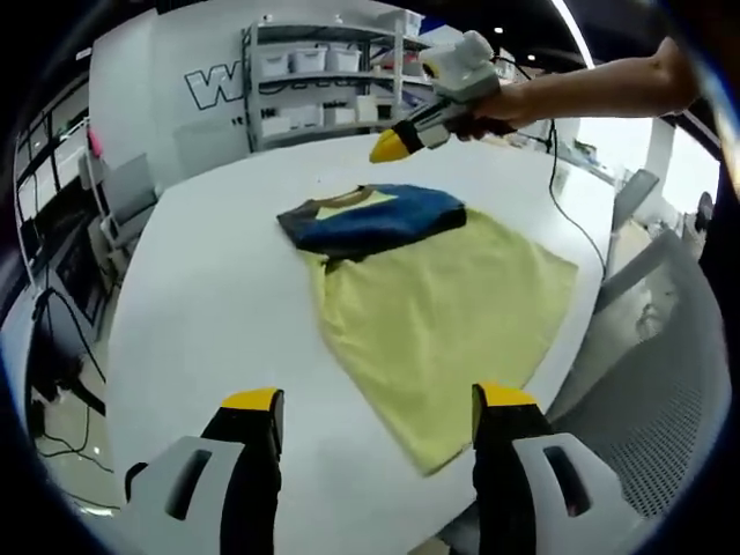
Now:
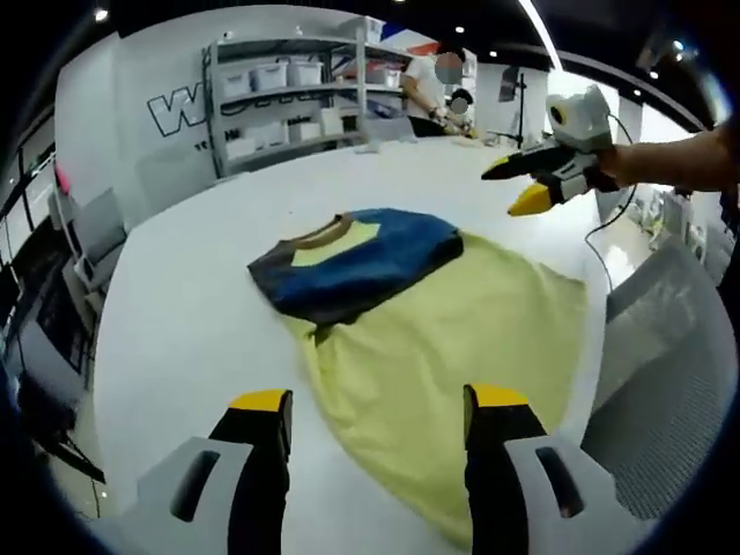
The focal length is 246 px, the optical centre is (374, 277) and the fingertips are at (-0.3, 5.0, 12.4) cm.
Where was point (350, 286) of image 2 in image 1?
[363, 233]
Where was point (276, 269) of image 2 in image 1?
[302, 220]
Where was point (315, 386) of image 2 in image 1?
[318, 303]
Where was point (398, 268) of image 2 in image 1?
[406, 225]
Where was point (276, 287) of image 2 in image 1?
[299, 230]
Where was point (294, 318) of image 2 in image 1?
[310, 253]
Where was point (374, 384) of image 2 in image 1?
[369, 306]
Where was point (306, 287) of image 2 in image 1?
[324, 231]
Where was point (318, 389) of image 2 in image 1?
[320, 306]
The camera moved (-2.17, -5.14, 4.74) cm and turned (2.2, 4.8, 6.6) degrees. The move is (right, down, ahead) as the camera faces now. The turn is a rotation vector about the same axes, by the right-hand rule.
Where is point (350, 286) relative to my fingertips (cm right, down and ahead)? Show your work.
Match in image 1: (363, 233)
Lens distortion: small
Corrected for the turn = (363, 233) rotated by (-2.2, -4.8, -6.6) degrees = (338, 245)
Parallax in y = 245 − 286 = -41 px
Pixels from centre = 245 − 277 = -32 px
Depth = (focal length × move down − pixels from centre × move ahead) ÷ parallax = (246 × (-5.14) − (-32) × 4.74) ÷ (-41) = (-1264.44 − (-151.68)) ÷ (-41) = -1112.76 ÷ (-41) = 27.1 cm
Right of the camera = (x − centre x) × depth ÷ focal length = (350 − 374) × 27.1 ÷ 246 = -2.6 cm
Down from the camera = (y − centre y) × depth ÷ focal length = (286 − 277) × 27.1 ÷ 246 = 1.0 cm
Offset = (right, down, depth) − fingertips = (-2.6, 1.0, 27.1) − (-0.3, 5.0, 12.4) = (-2.3, -4.0, 14.7) cm
Would the fingertips close on that exact spot? no
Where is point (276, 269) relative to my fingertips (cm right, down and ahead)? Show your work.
Match in image 1: (302, 220)
Lens distortion: too large to triangulate
Depth ≈ 31.7 cm
Right of the camera ≈ -13.3 cm
Down from the camera ≈ -1.0 cm
Offset = (right, down, depth) − fingertips = (-13.3, -1.0, 31.7) − (-0.3, 5.0, 12.4) = (-13.0, -6.0, 19.3) cm
Would the fingertips close on that exact spot? no
